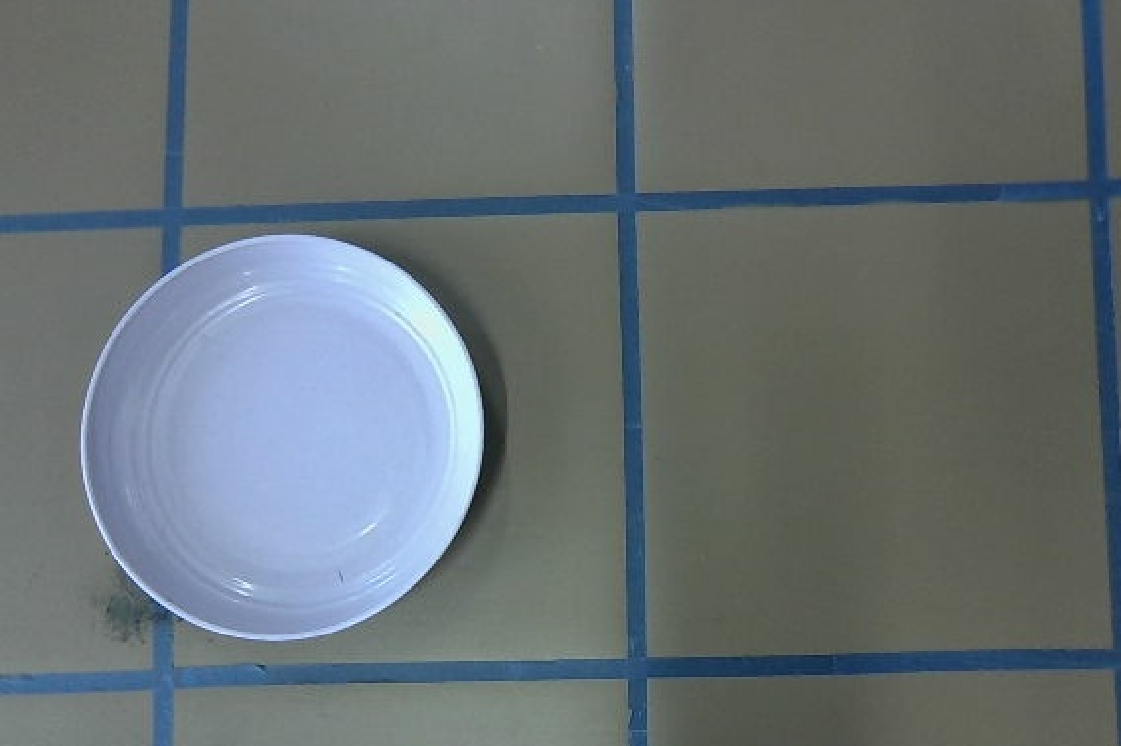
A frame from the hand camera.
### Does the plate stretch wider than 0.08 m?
yes

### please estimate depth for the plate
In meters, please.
0.464

